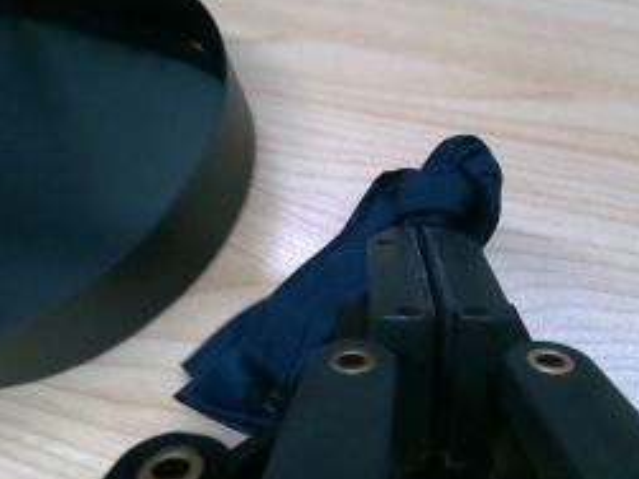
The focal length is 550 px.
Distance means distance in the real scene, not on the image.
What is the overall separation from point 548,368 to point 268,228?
11.9 centimetres

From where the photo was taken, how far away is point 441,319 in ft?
0.27

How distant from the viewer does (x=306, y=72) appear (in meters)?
0.21

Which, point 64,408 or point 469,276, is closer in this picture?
point 469,276

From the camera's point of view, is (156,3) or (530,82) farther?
(156,3)

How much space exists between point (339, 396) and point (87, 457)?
0.364 ft

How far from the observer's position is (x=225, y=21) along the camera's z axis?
0.24m

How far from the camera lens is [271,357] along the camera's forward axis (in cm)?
13.2

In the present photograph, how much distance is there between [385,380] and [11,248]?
16.3 centimetres

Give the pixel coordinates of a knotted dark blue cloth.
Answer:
[344,294]

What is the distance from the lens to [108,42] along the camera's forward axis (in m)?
0.24

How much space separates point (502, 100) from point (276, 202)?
0.282 feet

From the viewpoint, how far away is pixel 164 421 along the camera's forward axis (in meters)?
0.15

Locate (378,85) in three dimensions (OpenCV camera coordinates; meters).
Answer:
(0.022, -0.056, 0.203)

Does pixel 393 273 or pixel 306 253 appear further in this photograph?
pixel 306 253

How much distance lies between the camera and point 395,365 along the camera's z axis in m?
0.07

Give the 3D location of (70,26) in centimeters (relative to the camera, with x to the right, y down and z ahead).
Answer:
(-10.5, -9.0, 24.7)

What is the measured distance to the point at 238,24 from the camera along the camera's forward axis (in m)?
0.23
